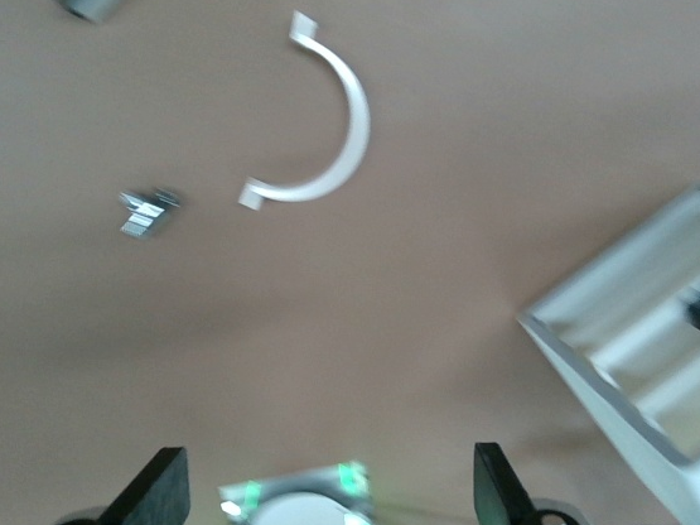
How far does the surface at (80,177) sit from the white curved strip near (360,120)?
The surface at (80,177) lies at a distance from the white curved strip near (360,120) of about 0.291 meters.

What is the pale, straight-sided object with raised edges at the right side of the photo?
A tray or bin

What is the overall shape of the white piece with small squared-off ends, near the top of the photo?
A curved arc

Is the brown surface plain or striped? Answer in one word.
Plain

